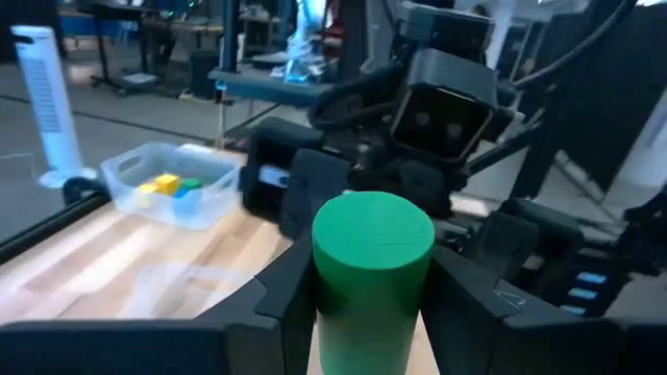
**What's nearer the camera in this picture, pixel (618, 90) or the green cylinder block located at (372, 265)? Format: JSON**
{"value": "green cylinder block located at (372, 265)"}

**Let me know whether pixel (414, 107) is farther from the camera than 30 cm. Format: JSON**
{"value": false}

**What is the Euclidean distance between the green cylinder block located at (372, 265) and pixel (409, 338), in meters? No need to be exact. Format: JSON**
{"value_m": 0.03}

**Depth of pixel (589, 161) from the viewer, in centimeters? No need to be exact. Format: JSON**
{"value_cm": 301}

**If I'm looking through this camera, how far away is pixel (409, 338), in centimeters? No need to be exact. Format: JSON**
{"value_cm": 10}

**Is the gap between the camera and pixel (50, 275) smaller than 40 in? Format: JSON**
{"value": true}

